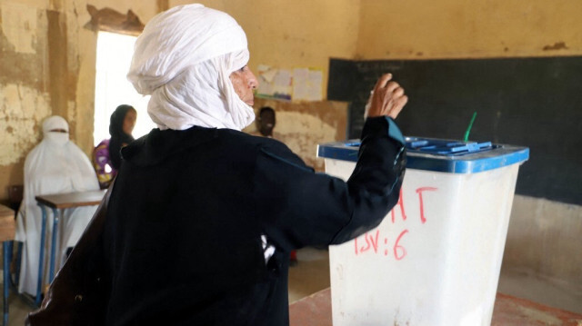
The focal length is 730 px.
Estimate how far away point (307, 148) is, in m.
5.784
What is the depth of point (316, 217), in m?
2.103
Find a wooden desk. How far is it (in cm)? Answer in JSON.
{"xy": [56, 207], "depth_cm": 401.6}
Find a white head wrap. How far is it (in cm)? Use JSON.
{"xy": [191, 69], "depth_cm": 216.5}
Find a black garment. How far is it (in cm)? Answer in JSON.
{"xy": [118, 134], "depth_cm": 460.4}
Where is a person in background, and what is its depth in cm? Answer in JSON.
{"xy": [45, 181], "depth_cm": 432.8}
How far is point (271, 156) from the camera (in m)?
2.102
